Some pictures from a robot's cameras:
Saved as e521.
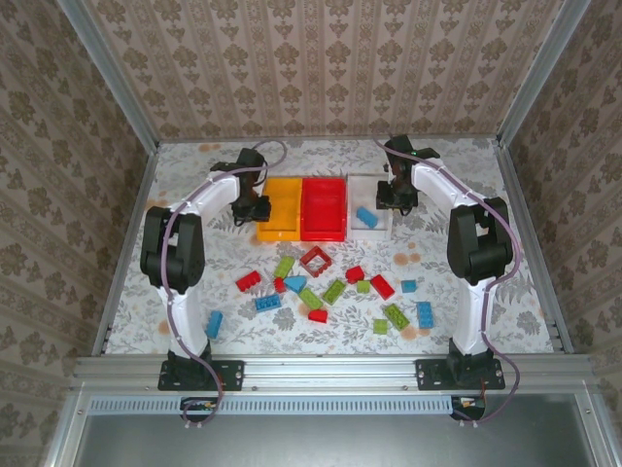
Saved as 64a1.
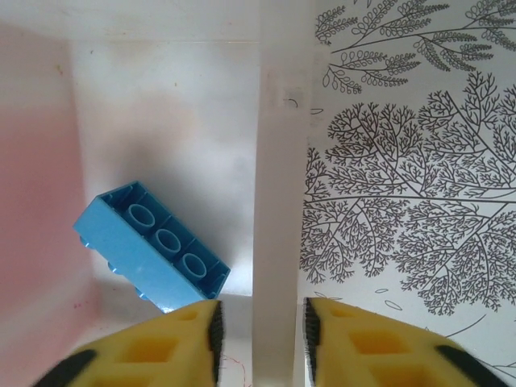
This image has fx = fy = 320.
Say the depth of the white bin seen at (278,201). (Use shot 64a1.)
6.6 cm

